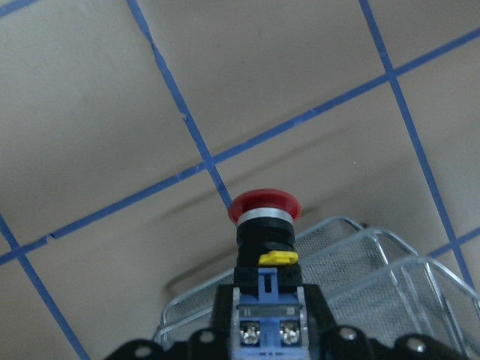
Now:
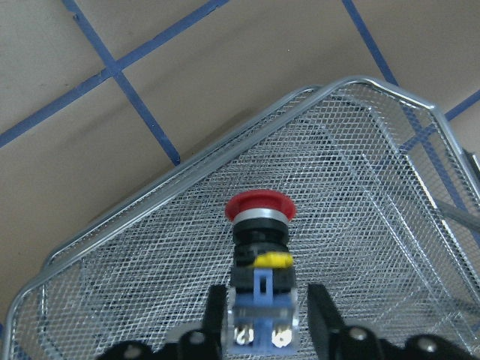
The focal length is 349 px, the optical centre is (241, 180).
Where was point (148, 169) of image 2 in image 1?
[222, 247]
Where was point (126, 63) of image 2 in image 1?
[219, 159]
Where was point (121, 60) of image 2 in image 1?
[216, 157]
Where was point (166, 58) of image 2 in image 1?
[253, 159]
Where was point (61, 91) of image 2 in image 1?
[164, 177]
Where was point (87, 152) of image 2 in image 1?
[176, 227]
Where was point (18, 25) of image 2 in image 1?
[137, 119]
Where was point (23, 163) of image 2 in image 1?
[124, 230]
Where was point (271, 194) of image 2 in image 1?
moved
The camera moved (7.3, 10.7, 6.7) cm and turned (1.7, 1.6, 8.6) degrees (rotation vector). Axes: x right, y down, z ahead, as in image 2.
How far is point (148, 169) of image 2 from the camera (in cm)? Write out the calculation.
Match in image 1: (222, 247)
Lens distortion: small
Without the rotation = (222, 247) rotated by (-1.7, -1.6, -8.6) degrees = (223, 261)
Disparity in y = 261 − 169 = 92 px
Pixels from centre = 261 − 180 = 81 px
Depth = (focal length × move down − pixels from centre × move ahead) / disparity = (349 × 10.7 − 81 × 6.7) / 92 = (3734.3 − 542.7) / 92 = 3191.6 / 92 = 34.7 cm
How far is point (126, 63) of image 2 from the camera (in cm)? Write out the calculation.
Match in image 1: (219, 159)
Lens distortion: small
Without the rotation = (219, 159) rotated by (-1.7, -1.6, -8.6) degrees = (207, 174)
Disparity in y = 174 − 63 = 111 px
Pixels from centre = 174 − 180 = -6 px
Depth = (focal length × move down − pixels from centre × move ahead) / disparity = (349 × 10.7 − (-6) × 6.7) / 111 = (3734.3 − (-40.2)) / 111 = 3774.5 / 111 = 34.0 cm
